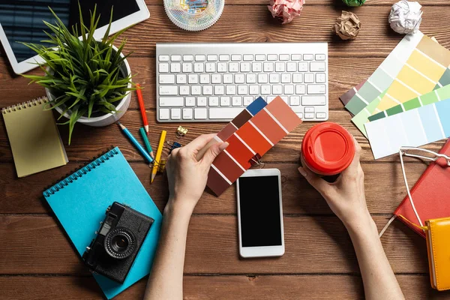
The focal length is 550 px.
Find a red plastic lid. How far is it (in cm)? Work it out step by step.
Location: (328, 148)
Edge pixels: (301, 145), (354, 151)
Apparent size = sqrt((354 - 301)^2 + (151 - 145)^2) = 53 px
True size ≈ 7.9 cm
Distance = focal length * true size / apparent size = 550 * 7.9 / 53 = 82.0 cm
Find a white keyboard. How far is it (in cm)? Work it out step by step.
Location: (240, 79)
Edge pixels: (156, 83), (327, 74)
Apparent size = sqrt((327 - 156)^2 + (83 - 74)^2) = 171 px
True size ≈ 27.8 cm
Distance = focal length * true size / apparent size = 550 * 27.8 / 171 = 89.4 cm
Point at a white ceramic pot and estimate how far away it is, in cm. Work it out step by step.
Location: (106, 116)
Edge pixels: (67, 118), (130, 87)
Apparent size = sqrt((130 - 67)^2 + (118 - 87)^2) = 70 px
True size ≈ 10.9 cm
Distance = focal length * true size / apparent size = 550 * 10.9 / 70 = 85.6 cm
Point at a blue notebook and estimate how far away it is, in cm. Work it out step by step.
Location: (93, 204)
Edge pixels: (84, 166), (138, 279)
Apparent size = sqrt((138 - 84)^2 + (279 - 166)^2) = 125 px
True size ≈ 20.1 cm
Distance = focal length * true size / apparent size = 550 * 20.1 / 125 = 88.4 cm
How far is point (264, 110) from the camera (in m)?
0.86
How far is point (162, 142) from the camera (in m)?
0.89
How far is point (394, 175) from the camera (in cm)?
90.0
